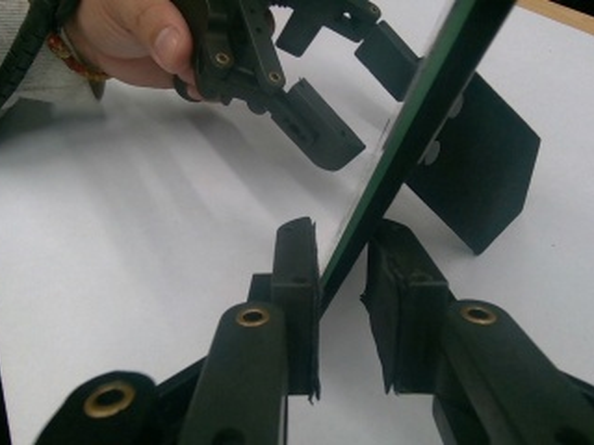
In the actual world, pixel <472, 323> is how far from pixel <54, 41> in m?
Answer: 0.27 m
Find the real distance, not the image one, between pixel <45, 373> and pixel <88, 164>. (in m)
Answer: 0.14 m
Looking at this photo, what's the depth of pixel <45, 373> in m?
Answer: 0.17 m
